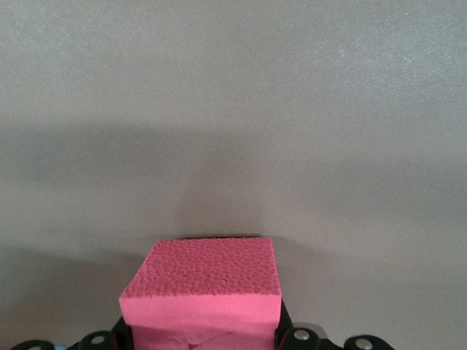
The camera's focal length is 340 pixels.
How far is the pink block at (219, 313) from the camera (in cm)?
11.9
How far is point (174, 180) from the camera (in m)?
0.179
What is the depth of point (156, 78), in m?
0.168
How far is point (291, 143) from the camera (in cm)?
17.1
